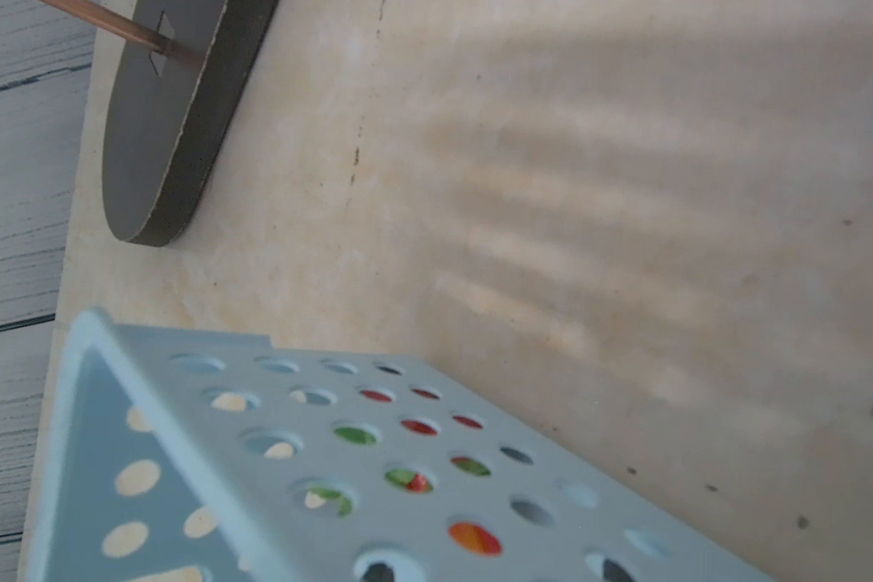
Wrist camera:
The light blue perforated basket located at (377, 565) appears at a camera distance of 54 mm.
